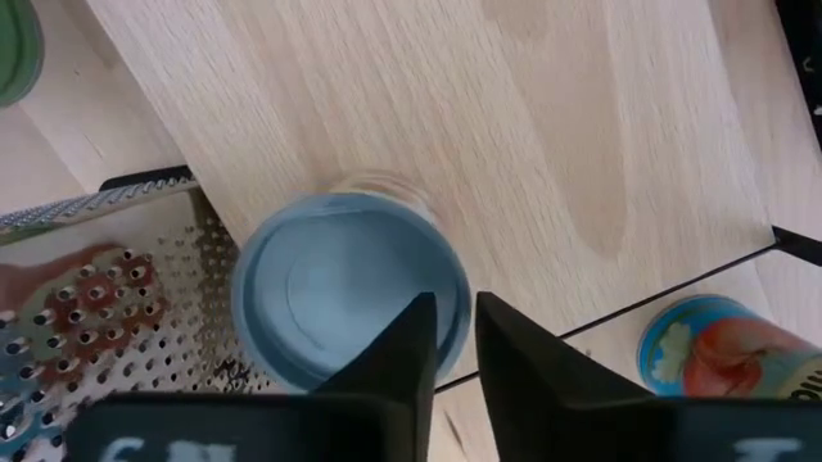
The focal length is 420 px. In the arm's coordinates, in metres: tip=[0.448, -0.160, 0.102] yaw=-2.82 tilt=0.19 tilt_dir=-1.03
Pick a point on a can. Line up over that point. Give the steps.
Can: at (348, 295)
Going straight down, the gripper lands at: (453, 307)
Gap right in the image ≈ -0.028 m
Gap up in the image ≈ 0.002 m
Image right, in the arm's axes = (cos(yaw), sin(yaw)) = (cos(-2.82), sin(-2.82)) = (-0.949, -0.316)
Image up, in the arm's axes = (-sin(yaw), cos(yaw)) = (0.316, -0.949)
Move = gap right × image right + gap up × image up = -0.028 × (-0.949, -0.316) + 0.002 × (0.316, -0.949) = (0.027, 0.007) m
New position = tip + move = (0.448, -0.160) + (0.027, 0.007) = (0.475, -0.153) m
Length of the move = √(0.027² + 0.007²) = 0.028 m
Already lined up (within 0.02 m)? 0.028 ≥ 0.02, so no
